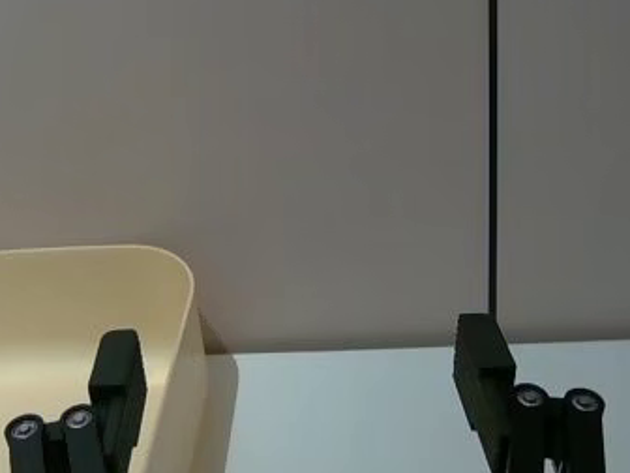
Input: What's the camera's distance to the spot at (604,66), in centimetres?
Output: 35.5
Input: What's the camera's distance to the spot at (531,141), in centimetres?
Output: 38.1
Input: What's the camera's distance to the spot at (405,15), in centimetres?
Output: 34.4
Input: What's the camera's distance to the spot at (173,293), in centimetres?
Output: 41.8
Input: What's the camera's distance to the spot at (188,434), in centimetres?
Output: 37.4
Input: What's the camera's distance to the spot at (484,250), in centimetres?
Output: 42.2
